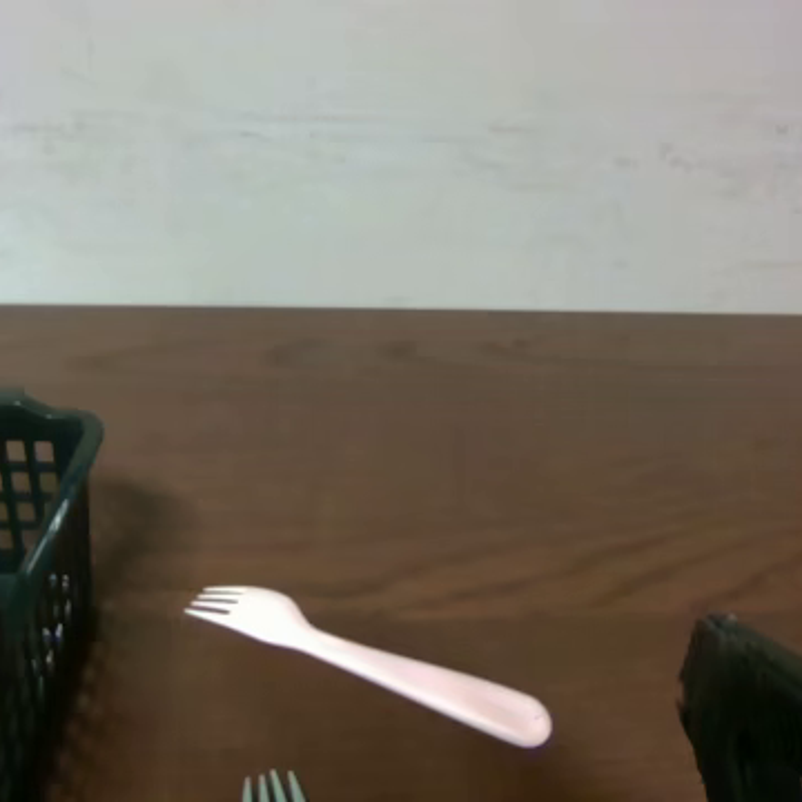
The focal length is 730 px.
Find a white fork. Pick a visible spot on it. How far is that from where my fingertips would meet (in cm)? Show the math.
Where the fingertips would meet: pixel (337, 663), depth: about 9.5 cm
White fork: pixel (252, 611), depth: about 32.2 cm
Forward = object depth - fingertip depth = 32.2 - 9.5 = 22.7 cm
Right of the fingertips: about -3.8 cm
Down from the fingertips: about 6.0 cm
Total distance = sqrt(forward^2 + right^2 + down^2) = sqrt(22.7^2 + (-3.8)^2 + 6.0^2) = 23.8 cm
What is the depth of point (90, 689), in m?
0.29
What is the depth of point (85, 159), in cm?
54.3
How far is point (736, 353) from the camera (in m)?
0.58
